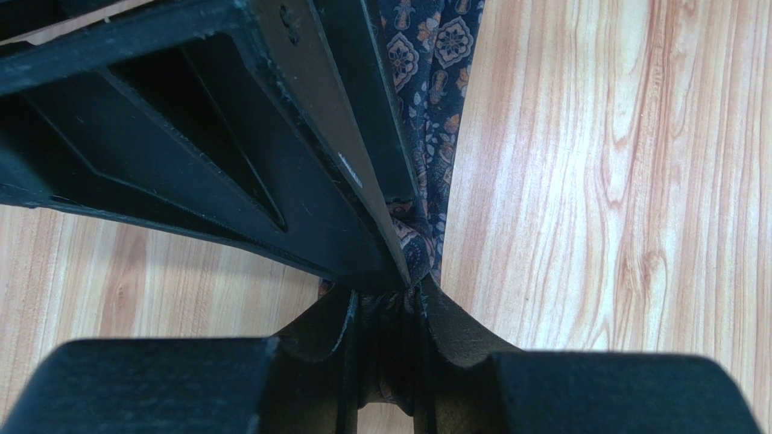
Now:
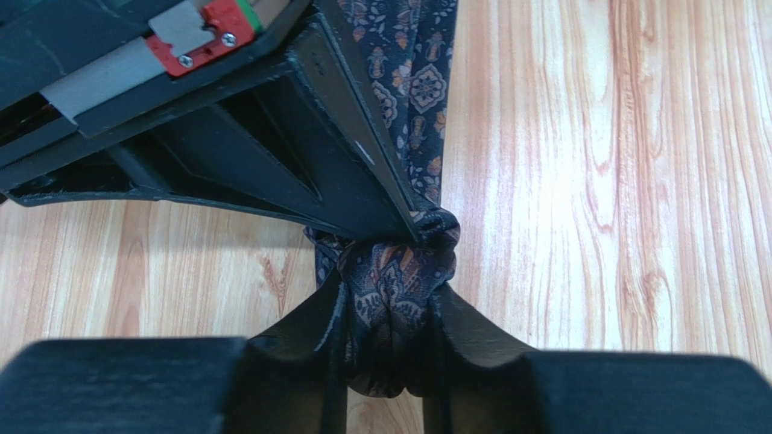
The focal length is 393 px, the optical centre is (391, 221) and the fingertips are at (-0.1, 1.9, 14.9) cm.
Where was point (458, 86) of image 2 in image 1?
[484, 43]
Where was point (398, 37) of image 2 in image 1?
out of view
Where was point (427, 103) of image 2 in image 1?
[452, 59]
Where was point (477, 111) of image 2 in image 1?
[502, 72]
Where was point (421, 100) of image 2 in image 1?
[445, 55]
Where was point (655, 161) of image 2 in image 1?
[674, 142]
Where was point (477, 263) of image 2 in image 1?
[484, 226]
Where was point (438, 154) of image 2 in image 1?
[457, 111]
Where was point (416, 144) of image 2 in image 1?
[435, 99]
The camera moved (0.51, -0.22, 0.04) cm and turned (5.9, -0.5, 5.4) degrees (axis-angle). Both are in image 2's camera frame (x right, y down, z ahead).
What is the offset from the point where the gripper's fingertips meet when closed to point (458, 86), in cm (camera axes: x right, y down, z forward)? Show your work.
Same point in image 1: (484, 43)
Lens distortion: small, but the shift is too small to rely on once the turn is undone
Depth ≈ 16.5 cm
Right of the camera = (x − centre x) × depth / focal length = (458 − 391) × 16.5 / 393 = 2.8 cm
Down from the camera = (y − centre y) × depth / focal length = (86 − 221) × 16.5 / 393 = -5.7 cm
Offset = (right, down, depth) − fingertips = (2.8, -5.7, 16.5) − (-0.1, 1.9, 14.9) = (2.9, -7.6, 1.6) cm
Would the fingertips close on that exact spot? no
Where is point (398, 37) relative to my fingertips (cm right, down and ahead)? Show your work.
Same point in image 1: out of view, so can't triangulate
Depth ≈ 16.1 cm
Right of the camera = (x − centre x) × depth / focal length = (398 − 391) × 16.1 / 393 = 0.3 cm
Down from the camera = (y − centre y) × depth / focal length = (37 − 221) × 16.1 / 393 = -7.5 cm
Offset = (right, down, depth) − fingertips = (0.3, -7.5, 16.1) − (-0.1, 1.9, 14.9) = (0.4, -9.4, 1.2) cm
Would the fingertips close on that exact spot? no
